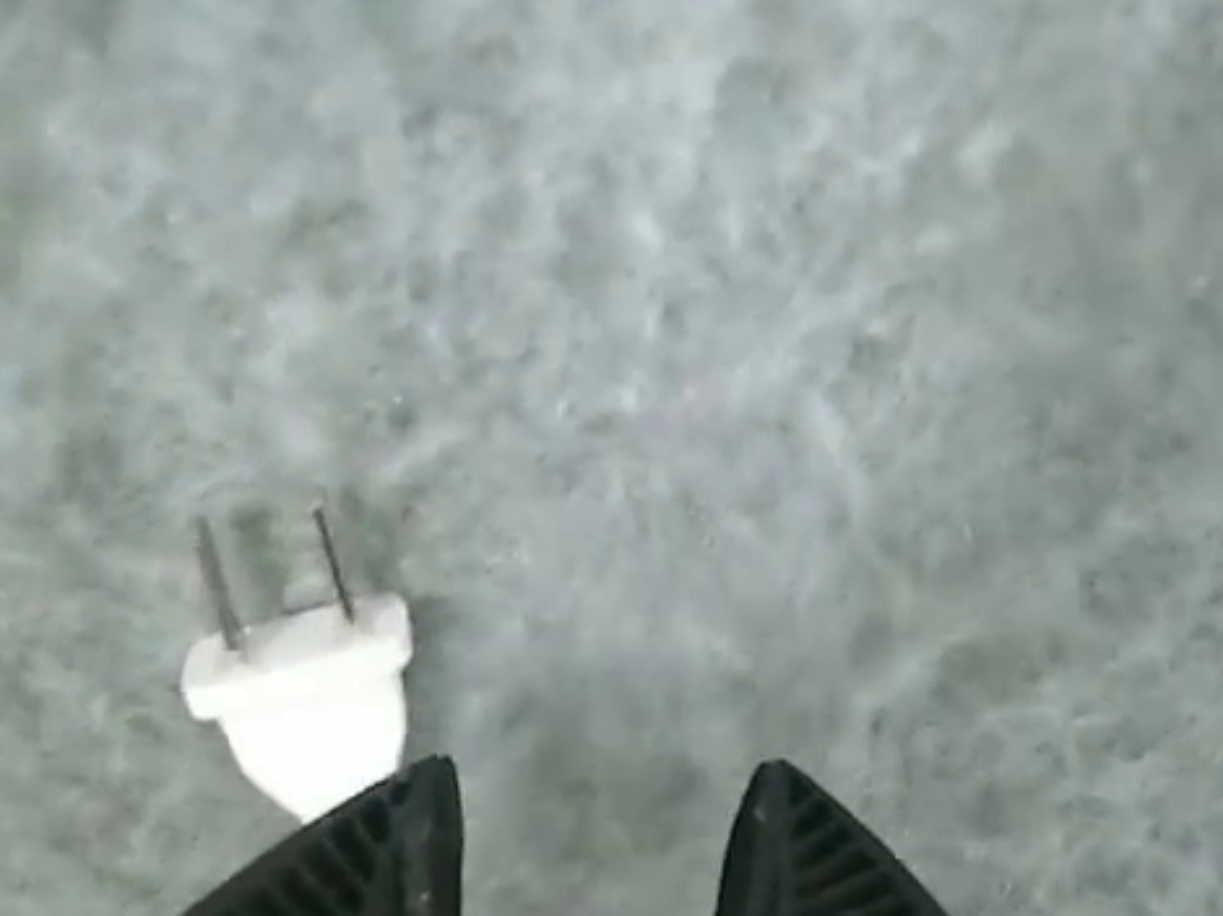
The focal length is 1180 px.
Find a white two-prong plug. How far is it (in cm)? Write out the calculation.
Pixel: (303, 688)
Edge pixels: (189, 658), (402, 671)
Size in pixels = sqrt((402 - 189)**2 + (671 - 658)**2) = 213 px
Actual size ~ 2.4 cm
Distance = focal length * actual size / size in pixels = 1180 * 2.4 / 213 = 13.3 cm
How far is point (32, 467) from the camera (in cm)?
12.7
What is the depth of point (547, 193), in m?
0.123
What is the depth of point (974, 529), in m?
0.143
